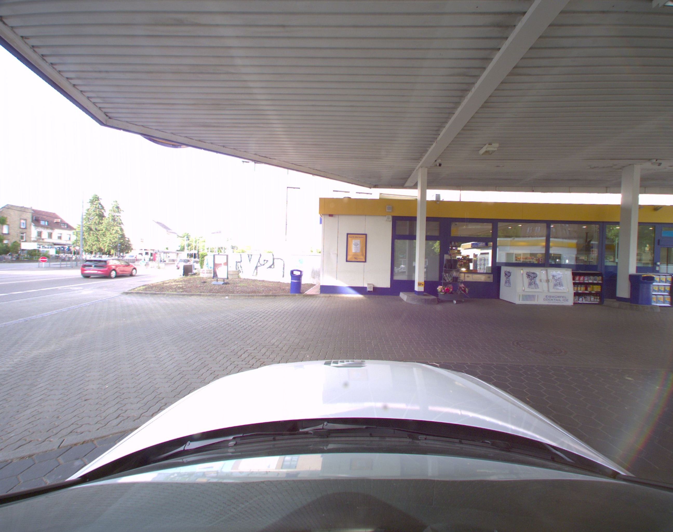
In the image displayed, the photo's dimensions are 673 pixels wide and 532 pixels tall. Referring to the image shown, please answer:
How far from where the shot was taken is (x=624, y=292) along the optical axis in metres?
8.26

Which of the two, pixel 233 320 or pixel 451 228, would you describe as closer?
pixel 233 320

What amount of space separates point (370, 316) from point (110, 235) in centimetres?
8296

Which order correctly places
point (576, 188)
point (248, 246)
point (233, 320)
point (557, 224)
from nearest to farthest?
point (233, 320) < point (557, 224) < point (576, 188) < point (248, 246)

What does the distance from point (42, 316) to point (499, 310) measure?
13.1 meters

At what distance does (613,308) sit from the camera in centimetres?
789

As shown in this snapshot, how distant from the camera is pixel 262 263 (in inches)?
675

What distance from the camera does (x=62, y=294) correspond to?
37.4ft

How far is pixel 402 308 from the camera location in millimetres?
7321

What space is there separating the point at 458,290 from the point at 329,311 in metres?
4.35

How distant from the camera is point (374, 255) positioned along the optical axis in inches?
367

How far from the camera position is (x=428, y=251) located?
9343mm

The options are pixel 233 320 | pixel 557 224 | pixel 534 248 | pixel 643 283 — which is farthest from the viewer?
pixel 534 248

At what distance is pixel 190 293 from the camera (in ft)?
33.1

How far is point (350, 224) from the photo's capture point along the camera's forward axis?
9349 mm

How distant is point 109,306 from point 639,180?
19.8m

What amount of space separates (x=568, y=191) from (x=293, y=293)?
12101mm

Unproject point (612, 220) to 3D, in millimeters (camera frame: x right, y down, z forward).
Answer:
(9647, -1543, 8951)

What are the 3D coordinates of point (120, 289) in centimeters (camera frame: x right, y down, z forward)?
(-1154, 130, 1316)

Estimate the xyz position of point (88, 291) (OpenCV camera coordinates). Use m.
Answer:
(-12.75, 1.33, 12.70)

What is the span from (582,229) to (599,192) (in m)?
1.56

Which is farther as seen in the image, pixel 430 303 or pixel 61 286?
pixel 61 286

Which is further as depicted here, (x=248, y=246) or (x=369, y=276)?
(x=248, y=246)
